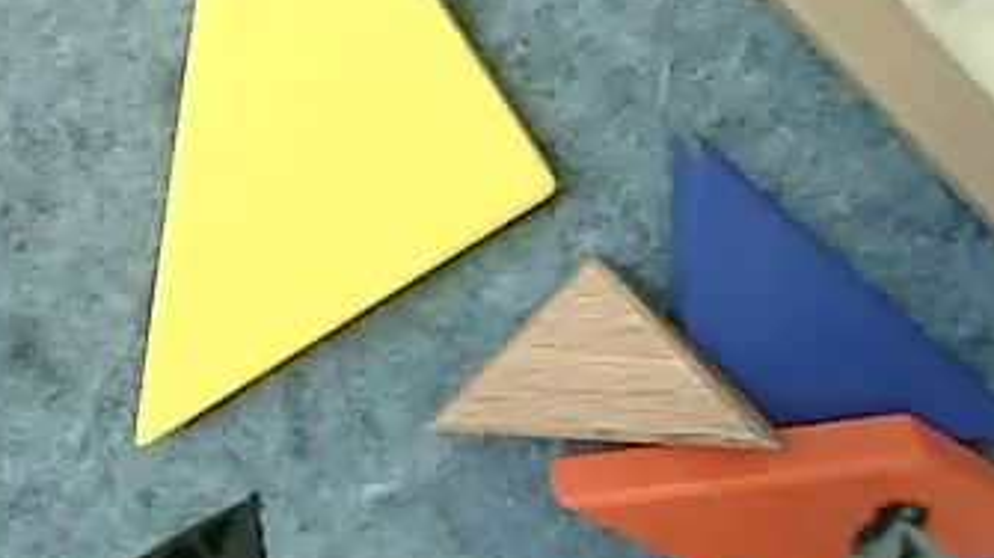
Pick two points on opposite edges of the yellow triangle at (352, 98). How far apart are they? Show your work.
True size ≈ 4.1 cm
Edges: (186, 76), (518, 120)
Size in the image = √((518 - 186)² + (120 - 76)²) = 335 px
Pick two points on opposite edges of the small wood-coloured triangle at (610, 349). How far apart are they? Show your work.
True size ≈ 2.2 cm
Edges: (604, 440), (616, 274)
Size in the image = √((616 - 604)² + (440 - 274)²) = 166 px
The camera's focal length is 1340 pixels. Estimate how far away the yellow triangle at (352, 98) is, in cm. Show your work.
Depth = focal length · true size / size in the image = 1340 · 4.1 / 335 = 16.4 cm
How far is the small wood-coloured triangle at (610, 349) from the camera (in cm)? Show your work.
Depth = focal length · true size / size in the image = 1340 · 2.2 / 166 = 17.8 cm
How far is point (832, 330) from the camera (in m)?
0.17
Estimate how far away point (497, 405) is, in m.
0.18
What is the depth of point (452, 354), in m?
0.19
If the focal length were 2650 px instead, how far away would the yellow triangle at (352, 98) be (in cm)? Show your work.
Depth = focal length · true size / size in the image = 2650 · 4.1 / 335 = 32.4 cm
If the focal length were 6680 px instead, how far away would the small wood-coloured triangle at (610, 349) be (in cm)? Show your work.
Depth = focal length · true size / size in the image = 6680 · 2.2 / 166 = 88.5 cm
